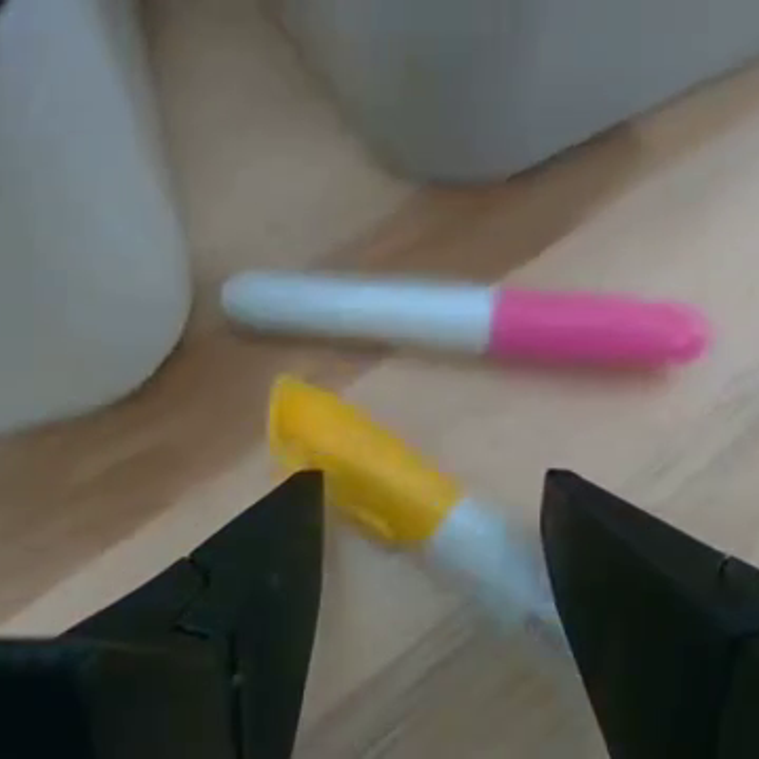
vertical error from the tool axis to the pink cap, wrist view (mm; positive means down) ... -23
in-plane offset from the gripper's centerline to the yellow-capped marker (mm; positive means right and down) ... [-9, -1]
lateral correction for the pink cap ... right
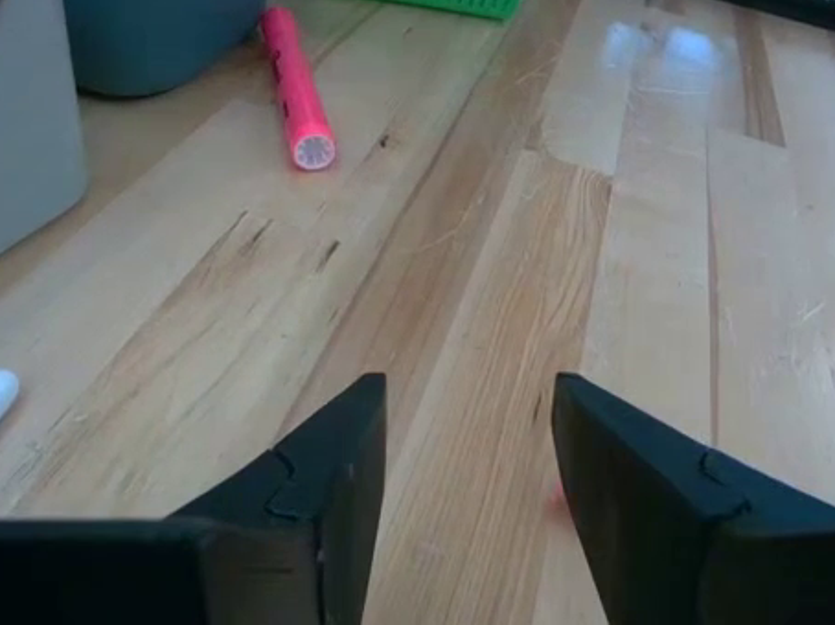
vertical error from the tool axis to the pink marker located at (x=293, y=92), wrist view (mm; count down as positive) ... -52
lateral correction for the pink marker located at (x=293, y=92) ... left
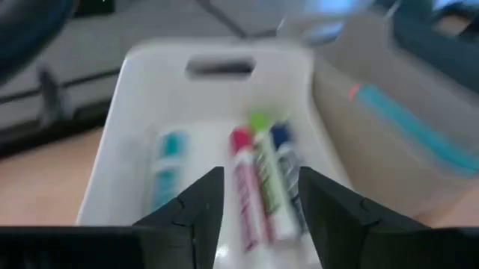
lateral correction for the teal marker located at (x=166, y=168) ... left
